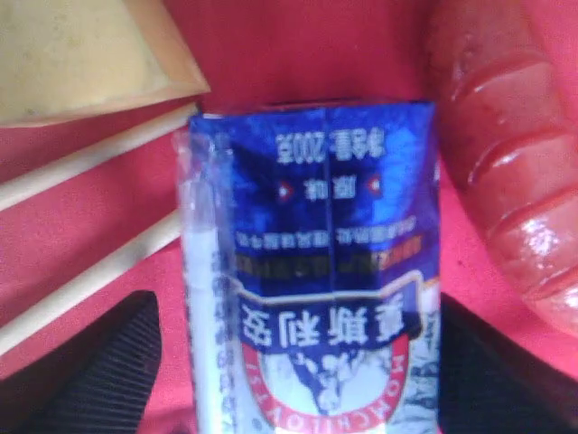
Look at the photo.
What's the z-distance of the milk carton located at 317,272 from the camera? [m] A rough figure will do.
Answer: Looks like 0.08 meters.
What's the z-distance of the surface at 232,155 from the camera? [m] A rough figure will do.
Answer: Looks like 0.08 meters.
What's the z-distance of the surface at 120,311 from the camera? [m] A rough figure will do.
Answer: Looks like 0.10 meters.
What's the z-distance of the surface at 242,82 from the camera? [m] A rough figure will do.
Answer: Looks like 0.12 meters.
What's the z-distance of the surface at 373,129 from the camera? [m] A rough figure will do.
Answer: Looks like 0.08 meters.
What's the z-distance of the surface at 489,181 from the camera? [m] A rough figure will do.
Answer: Looks like 0.10 meters.
